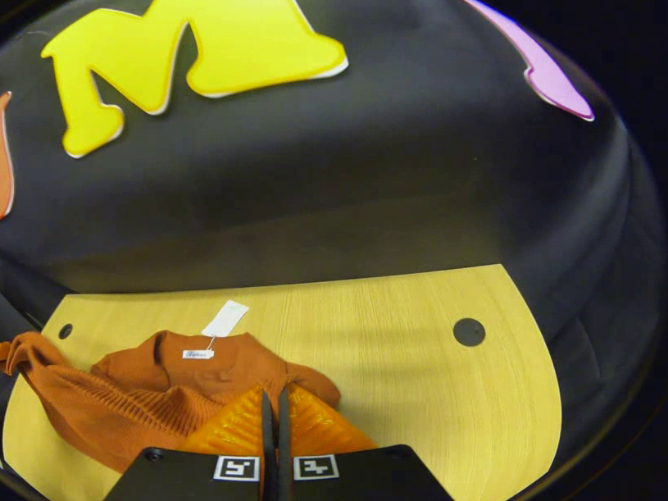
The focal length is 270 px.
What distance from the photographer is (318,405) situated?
0.11m

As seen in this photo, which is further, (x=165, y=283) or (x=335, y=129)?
(x=165, y=283)

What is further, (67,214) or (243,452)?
(67,214)

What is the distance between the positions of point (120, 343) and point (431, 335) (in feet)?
1.83

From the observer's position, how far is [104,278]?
38.7 centimetres

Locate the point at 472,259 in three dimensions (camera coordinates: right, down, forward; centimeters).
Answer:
(26.2, 1.2, 44.1)

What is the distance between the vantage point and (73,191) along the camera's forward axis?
0.22m

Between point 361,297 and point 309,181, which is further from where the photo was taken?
point 361,297

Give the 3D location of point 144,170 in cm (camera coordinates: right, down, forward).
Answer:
(-21.0, -11.3, 23.2)

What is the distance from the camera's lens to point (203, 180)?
0.845 feet

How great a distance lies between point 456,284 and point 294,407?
41.6cm

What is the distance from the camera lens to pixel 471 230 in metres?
0.37

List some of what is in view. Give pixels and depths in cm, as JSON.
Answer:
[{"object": "orange knit garment", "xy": [208, 377], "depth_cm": 29.2}, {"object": "pale wooden table", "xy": [405, 365], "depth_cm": 32.3}]

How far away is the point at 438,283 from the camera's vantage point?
44.6 cm

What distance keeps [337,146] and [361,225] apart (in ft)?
0.42

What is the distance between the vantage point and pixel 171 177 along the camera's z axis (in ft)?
0.81

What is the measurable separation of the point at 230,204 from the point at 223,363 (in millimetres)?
251

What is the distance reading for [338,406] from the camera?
0.909ft
